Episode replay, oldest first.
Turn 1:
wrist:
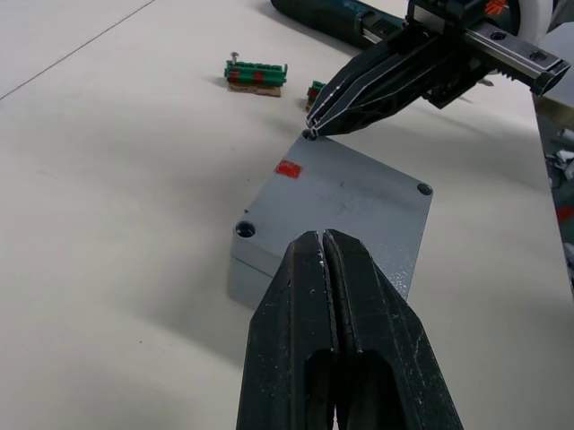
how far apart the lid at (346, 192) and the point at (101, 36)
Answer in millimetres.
257 mm.
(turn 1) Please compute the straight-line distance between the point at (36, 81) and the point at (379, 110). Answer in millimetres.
229 mm.
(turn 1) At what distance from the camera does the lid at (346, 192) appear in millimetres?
153 mm.
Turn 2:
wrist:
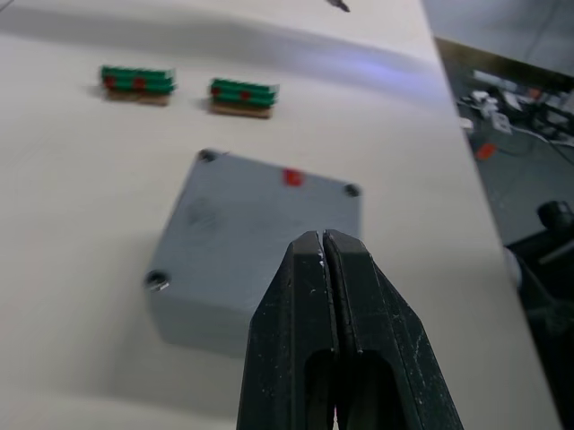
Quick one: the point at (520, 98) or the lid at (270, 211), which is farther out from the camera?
The point at (520, 98).
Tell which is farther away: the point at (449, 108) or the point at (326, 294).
The point at (449, 108).
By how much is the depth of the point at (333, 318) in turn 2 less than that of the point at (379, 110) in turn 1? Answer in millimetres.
101 mm.
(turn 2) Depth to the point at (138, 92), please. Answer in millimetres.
233 mm.
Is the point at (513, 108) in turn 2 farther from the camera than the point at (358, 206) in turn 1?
Yes.
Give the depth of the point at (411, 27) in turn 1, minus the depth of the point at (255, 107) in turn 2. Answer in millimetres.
-84 mm.
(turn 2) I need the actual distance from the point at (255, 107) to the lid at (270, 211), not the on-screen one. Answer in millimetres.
131 mm.
